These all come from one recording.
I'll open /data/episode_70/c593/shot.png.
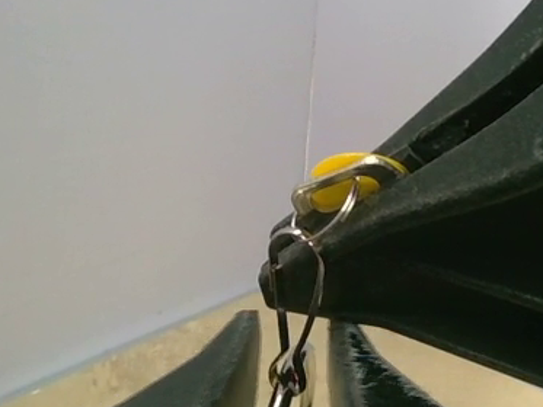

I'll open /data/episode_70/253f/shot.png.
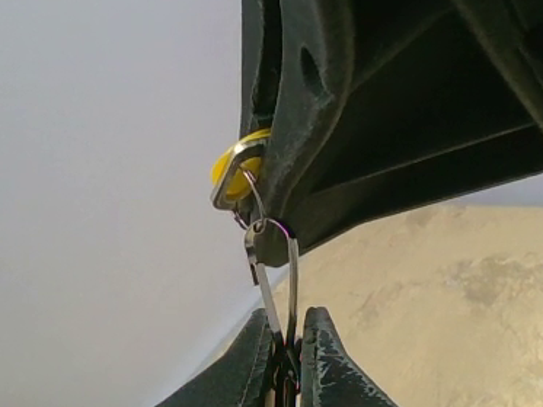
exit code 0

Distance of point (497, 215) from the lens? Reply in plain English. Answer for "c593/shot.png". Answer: Measured from the camera, point (497, 215) is 9.2 centimetres away.
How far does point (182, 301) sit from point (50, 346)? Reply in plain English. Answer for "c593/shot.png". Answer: The actual distance between point (50, 346) and point (182, 301) is close to 18.2 centimetres.
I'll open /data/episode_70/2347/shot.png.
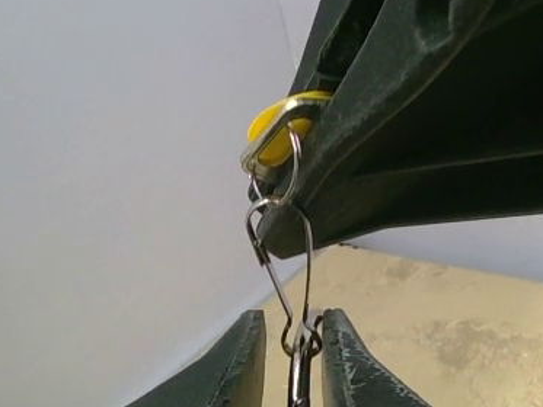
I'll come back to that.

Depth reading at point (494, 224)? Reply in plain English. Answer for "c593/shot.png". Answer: Relative to the camera, point (494, 224) sits at a depth of 9.4 centimetres.
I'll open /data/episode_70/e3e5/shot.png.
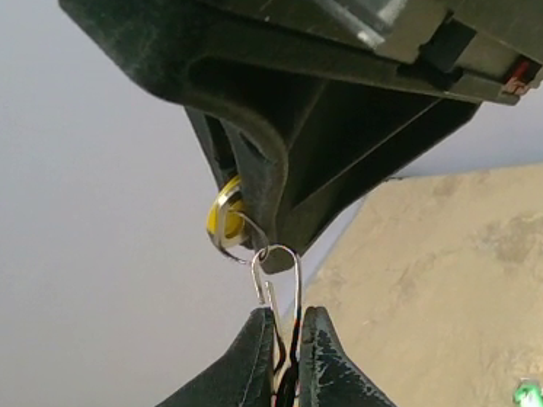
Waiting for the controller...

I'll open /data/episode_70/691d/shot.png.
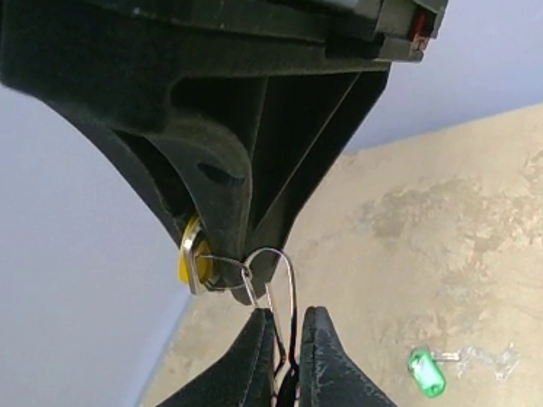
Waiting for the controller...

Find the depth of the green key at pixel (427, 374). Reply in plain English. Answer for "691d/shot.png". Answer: The camera is separated from the green key at pixel (427, 374) by 49.5 centimetres.
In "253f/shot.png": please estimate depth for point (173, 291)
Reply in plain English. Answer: Point (173, 291) has a depth from the camera of 73.6 centimetres.
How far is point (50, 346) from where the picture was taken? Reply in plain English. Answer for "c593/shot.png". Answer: Point (50, 346) lies at roughly 65.7 centimetres from the camera.
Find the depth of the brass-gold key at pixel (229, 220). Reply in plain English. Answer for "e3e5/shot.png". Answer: Seen from the camera, the brass-gold key at pixel (229, 220) lies at a depth of 14.8 centimetres.
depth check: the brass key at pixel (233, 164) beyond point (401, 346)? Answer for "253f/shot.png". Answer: No.
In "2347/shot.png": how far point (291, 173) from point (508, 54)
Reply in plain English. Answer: The 3D distance between point (291, 173) and point (508, 54) comes to 4.7 centimetres.
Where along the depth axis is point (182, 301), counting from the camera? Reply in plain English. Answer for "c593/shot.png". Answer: Along the camera's viewing axis, point (182, 301) is 78.1 centimetres out.
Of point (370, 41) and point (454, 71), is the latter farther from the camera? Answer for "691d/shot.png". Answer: Yes.
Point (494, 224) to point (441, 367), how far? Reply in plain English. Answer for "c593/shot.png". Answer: In the real scene, point (494, 224) and point (441, 367) are separated by 63.5 centimetres, point to point.
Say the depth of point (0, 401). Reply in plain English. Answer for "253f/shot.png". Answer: In camera coordinates, point (0, 401) has a depth of 59.7 centimetres.
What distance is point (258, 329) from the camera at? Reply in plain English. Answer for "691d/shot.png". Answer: Seen from the camera, point (258, 329) lies at a depth of 12.4 centimetres.
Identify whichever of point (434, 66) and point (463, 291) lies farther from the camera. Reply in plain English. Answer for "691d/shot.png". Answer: Between point (434, 66) and point (463, 291), the one lying at greater depth is point (434, 66).
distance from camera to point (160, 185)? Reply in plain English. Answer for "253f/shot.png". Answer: The camera is separated from point (160, 185) by 72.5 centimetres.
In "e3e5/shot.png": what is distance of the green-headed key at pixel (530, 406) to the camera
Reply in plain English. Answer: The green-headed key at pixel (530, 406) appears at a camera distance of 46.9 centimetres.
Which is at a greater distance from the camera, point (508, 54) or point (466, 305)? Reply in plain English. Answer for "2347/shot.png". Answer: Seen from the camera, of point (508, 54) and point (466, 305) the further one is point (466, 305).
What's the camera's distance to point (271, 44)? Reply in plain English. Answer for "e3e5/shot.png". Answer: The estimated depth of point (271, 44) from the camera is 7.1 centimetres.
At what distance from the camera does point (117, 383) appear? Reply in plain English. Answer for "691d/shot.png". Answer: Along the camera's viewing axis, point (117, 383) is 73.5 centimetres out.
